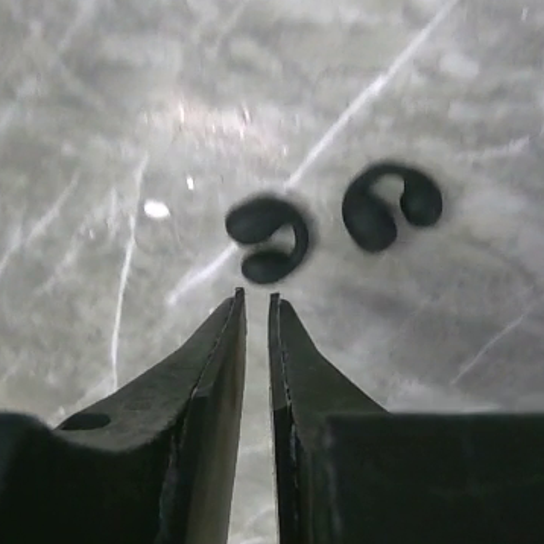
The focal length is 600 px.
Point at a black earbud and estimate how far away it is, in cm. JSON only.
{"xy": [368, 219], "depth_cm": 16.3}
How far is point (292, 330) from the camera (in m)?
0.124
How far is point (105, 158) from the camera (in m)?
0.188
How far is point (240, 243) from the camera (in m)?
0.177
